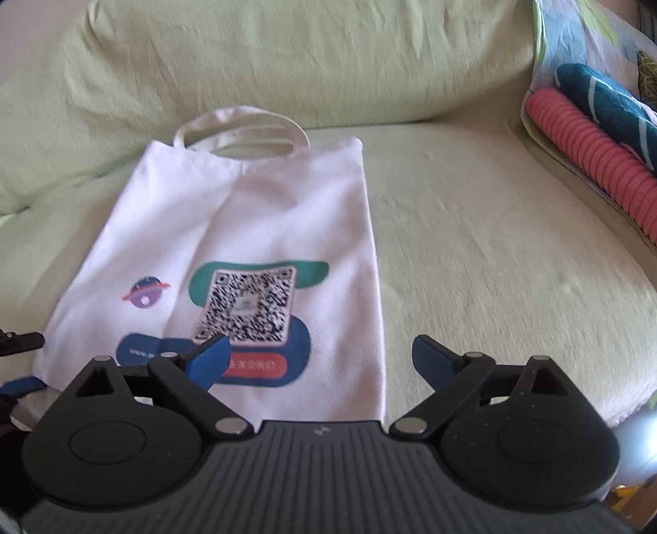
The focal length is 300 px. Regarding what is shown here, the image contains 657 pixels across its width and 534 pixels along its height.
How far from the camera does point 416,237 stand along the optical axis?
0.324 metres

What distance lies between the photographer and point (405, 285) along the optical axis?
28.0cm

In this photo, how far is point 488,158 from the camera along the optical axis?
453 mm

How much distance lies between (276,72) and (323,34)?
0.118 m

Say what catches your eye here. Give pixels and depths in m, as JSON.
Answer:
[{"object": "green sofa seat", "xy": [492, 255], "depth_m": 0.297}, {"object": "white tote bag", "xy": [263, 230], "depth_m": 0.315}]

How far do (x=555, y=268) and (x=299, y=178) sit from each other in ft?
1.063

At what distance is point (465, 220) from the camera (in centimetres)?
33.9

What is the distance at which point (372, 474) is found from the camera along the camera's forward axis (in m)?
0.043

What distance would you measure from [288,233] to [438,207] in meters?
0.192

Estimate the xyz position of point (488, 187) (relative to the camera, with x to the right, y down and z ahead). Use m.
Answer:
(0.245, -0.110, 0.388)

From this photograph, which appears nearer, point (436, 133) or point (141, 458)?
point (141, 458)

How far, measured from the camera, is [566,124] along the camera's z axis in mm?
385

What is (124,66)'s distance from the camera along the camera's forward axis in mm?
435

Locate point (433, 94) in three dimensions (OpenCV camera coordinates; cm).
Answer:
(23.0, -34.3, 52.5)

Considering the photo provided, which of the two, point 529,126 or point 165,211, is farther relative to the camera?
point 529,126

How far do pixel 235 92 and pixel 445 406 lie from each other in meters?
0.619

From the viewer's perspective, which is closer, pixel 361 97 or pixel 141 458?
pixel 141 458

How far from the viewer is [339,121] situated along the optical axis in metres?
0.572
